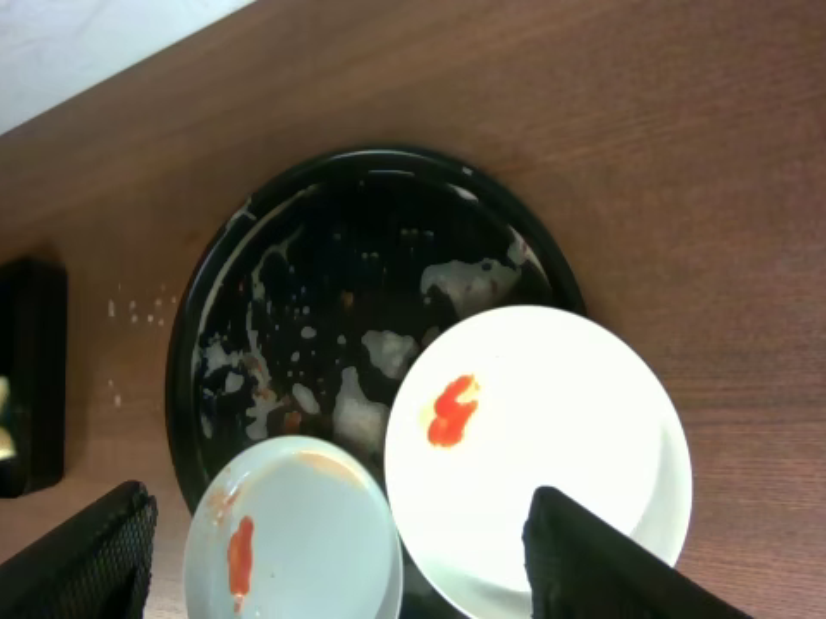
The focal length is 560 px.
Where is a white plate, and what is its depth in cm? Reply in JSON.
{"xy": [572, 430], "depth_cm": 33.5}
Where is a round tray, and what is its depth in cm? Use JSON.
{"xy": [381, 243], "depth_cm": 43.6}
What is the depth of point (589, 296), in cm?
35.2
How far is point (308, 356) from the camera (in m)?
0.458
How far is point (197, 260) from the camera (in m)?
0.549
